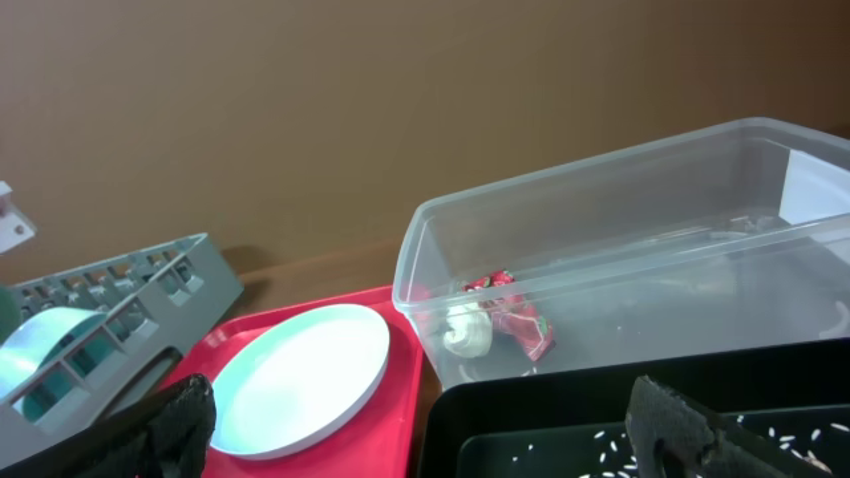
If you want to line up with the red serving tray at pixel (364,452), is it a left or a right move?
Left.
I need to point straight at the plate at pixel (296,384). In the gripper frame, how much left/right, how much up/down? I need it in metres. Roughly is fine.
Left 0.12 m and down 0.23 m.
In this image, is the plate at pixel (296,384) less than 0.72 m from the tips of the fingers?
Yep.
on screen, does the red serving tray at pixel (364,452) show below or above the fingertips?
Below.
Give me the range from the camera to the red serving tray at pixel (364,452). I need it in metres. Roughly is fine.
About 0.32 m.
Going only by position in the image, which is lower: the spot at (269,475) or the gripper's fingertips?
The spot at (269,475).
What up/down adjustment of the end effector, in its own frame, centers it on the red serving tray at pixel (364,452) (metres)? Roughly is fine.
Down 0.20 m.
